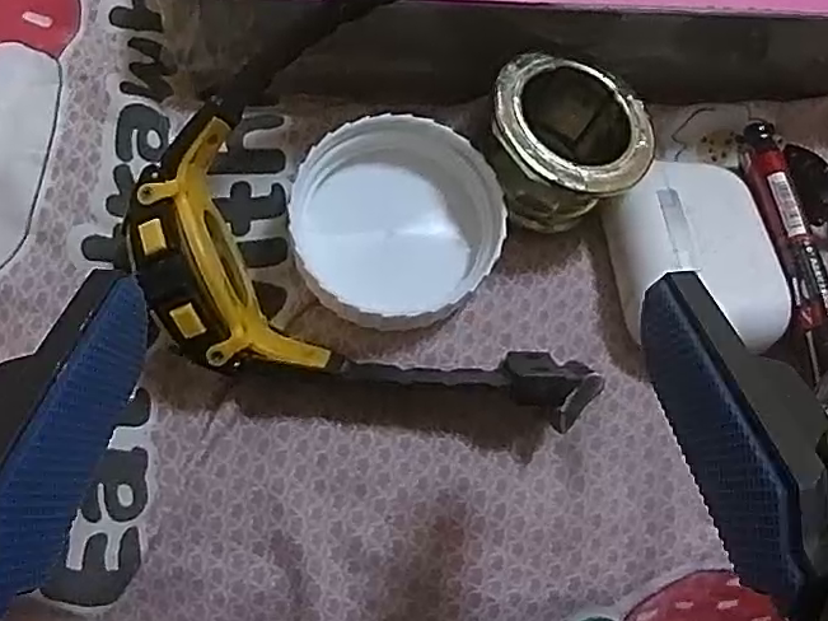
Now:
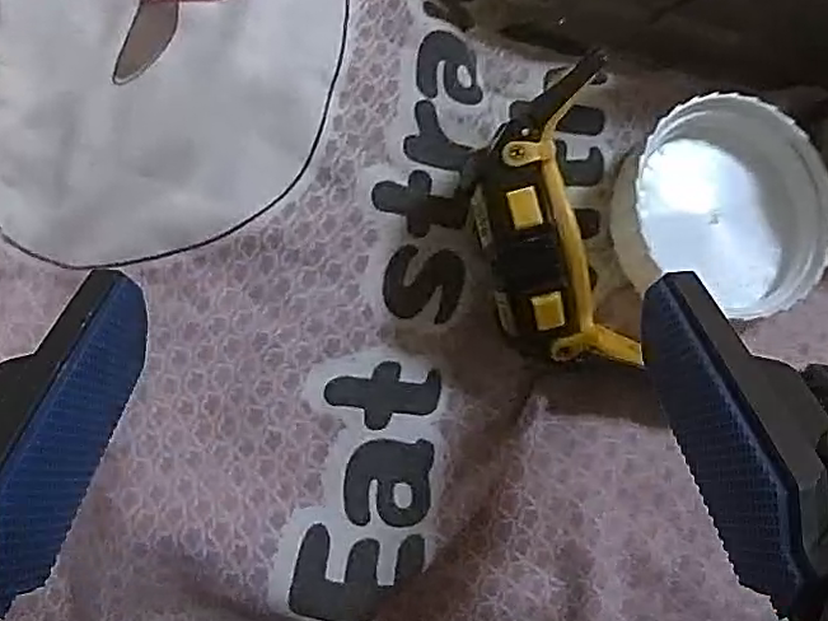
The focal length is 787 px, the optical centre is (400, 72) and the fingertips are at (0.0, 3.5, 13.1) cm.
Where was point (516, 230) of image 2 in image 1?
[147, 256]
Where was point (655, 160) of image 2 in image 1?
[326, 186]
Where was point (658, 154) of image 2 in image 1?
[329, 180]
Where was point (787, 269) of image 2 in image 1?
[472, 265]
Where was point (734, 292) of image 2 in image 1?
[422, 293]
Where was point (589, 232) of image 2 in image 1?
[271, 257]
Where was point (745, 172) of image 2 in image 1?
[427, 184]
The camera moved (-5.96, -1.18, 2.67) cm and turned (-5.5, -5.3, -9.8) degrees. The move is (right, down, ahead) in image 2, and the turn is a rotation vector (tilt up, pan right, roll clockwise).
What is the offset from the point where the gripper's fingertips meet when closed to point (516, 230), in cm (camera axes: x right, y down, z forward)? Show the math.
Match in image 1: (147, 256)
Lens distortion: noticeable, but triangulation still works here
Without the rotation = (147, 256) rotated by (5.5, 5.3, 9.8) degrees = (208, 137)
Disparity in x = 208 - 516 = -308 px
Pixels from centre = 208 - 400 = -192 px
Depth = (focal length * move right - pixels from centre * move ahead) / disparity = (787 * (-5.96) - (-192) * 2.67) / (-308) = (-4690.52 - (-512.64)) / (-308) = -4177.88 / (-308) = 13.6 cm
Right of the camera = (x - centre x) * depth / focal length = (516 - 400) * 13.6 / 787 = 2.0 cm
Down from the camera = (y - centre y) * depth / focal length = (230 - 72) * 13.6 / 787 = 2.7 cm
Offset = (right, down, depth) - fingertips = (2.0, 2.7, 13.6) - (0.0, 3.5, 13.1) = (2.0, -0.8, 0.5) cm
Between the fingers? maybe
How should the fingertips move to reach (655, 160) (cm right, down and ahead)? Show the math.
Match in image 1: (326, 186)
Lens distortion: small
Without the rotation = (326, 186) rotated by (5.5, 5.3, 9.8) degrees = (387, 102)
Disparity in x = 387 - 655 = -268 px
Pixels from centre = 387 - 400 = -13 px
Depth = (focal length * move right - pixels from centre * move ahead) / disparity = (787 * (-5.96) - (-13) * 2.67) / (-268) = (-4690.52 - (-34.71)) / (-268) = -4655.81 / (-268) = 17.4 cm
Right of the camera ≈ 5.9 cm
Down from the camera ≈ 2.0 cm
Offset = (right, down, depth) - fingertips = (5.9, 2.0, 17.4) - (0.0, 3.5, 13.1) = (5.9, -1.5, 4.3) cm
Between the fingers? no
